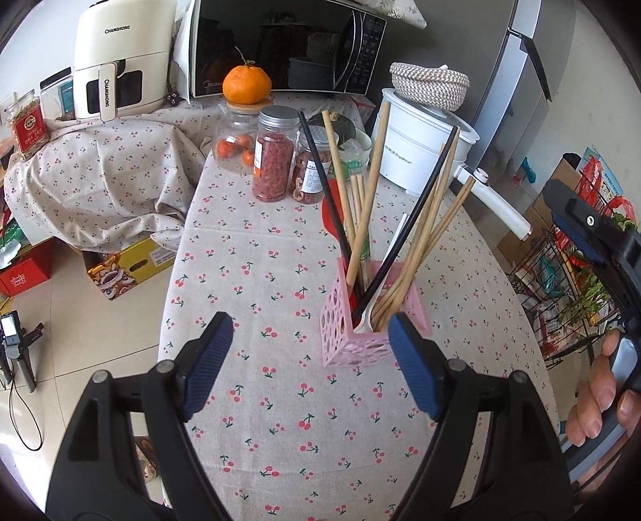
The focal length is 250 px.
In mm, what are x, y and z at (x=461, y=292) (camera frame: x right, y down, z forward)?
(250, 67, 346)

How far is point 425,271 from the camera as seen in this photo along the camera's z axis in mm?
361

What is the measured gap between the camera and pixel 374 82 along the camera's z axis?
0.68 meters

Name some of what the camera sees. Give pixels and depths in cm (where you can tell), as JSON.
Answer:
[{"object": "pink perforated holder", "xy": [361, 341], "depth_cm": 18.5}, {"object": "cherry-print tablecloth", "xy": [261, 281], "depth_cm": 29.9}, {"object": "air fryer", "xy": [120, 60]}, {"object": "holder stand jars", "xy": [275, 156], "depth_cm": 32.6}, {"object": "wire rack", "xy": [569, 281]}]

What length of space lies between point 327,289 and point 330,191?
163 millimetres

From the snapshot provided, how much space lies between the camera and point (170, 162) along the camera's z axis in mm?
434

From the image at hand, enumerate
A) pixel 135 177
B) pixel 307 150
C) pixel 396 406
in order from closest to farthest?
1. pixel 396 406
2. pixel 307 150
3. pixel 135 177

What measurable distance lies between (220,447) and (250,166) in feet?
1.39

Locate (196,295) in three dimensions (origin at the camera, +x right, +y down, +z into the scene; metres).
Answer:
(-0.134, 0.052, 0.267)

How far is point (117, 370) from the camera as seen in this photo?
408mm

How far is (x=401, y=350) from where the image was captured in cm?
9.6

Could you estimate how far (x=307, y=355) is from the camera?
250mm

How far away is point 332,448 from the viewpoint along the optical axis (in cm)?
18.5

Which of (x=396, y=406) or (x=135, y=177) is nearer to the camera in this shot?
(x=396, y=406)

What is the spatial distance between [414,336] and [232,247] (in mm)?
275

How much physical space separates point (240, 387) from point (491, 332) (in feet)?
1.22

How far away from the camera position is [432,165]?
1.375ft

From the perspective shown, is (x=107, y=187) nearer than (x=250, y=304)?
No
